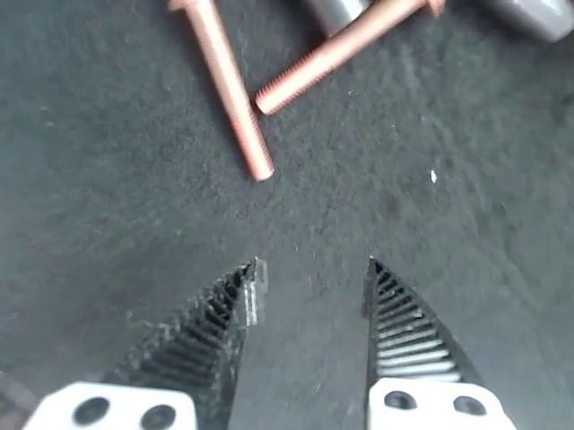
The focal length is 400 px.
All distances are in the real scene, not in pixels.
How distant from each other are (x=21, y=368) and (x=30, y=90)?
0.478 ft

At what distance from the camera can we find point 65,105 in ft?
0.506

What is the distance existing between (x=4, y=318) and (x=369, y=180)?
0.186 metres

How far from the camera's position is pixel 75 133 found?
0.158m

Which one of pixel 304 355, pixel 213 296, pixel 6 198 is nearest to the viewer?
pixel 213 296

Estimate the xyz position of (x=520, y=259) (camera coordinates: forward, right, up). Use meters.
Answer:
(0.184, 0.101, -0.020)

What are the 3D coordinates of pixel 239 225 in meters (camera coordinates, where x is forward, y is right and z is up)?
(0.175, -0.025, -0.004)

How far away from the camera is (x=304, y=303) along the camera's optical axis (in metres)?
0.193

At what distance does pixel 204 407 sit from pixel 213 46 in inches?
4.35

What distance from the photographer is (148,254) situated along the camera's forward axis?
0.594ft

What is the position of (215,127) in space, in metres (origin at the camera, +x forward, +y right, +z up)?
(0.158, -0.032, 0.034)

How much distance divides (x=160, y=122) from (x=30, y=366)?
5.97 inches

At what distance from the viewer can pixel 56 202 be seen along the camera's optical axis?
0.559ft

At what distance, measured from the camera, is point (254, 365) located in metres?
0.209

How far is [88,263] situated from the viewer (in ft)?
0.598

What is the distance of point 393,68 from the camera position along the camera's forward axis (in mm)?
150

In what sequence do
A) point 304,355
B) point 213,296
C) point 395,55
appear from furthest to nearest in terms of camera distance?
1. point 304,355
2. point 395,55
3. point 213,296

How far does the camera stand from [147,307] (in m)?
0.193

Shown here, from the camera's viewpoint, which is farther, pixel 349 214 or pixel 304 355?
pixel 304 355

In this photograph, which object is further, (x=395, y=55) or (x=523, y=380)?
(x=523, y=380)

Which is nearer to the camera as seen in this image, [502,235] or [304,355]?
[502,235]

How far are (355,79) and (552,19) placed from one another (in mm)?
66

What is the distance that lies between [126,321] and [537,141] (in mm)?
198
